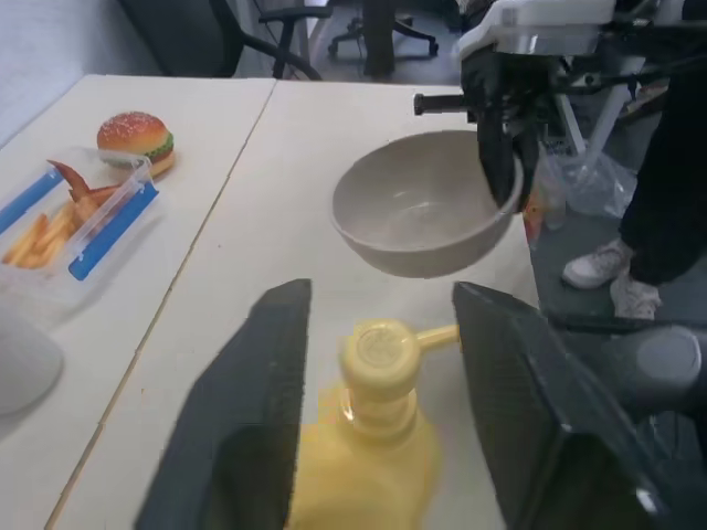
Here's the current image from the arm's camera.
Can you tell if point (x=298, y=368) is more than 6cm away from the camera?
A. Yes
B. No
A. Yes
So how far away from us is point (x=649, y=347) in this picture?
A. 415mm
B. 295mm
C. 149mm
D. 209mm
A. 415mm
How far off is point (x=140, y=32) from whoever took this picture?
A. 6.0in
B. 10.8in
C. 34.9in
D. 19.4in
C. 34.9in
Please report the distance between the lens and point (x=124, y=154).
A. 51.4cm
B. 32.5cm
A. 51.4cm
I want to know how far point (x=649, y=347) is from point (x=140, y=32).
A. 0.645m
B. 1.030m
B. 1.030m
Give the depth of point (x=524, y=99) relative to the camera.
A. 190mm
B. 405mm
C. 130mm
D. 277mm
D. 277mm
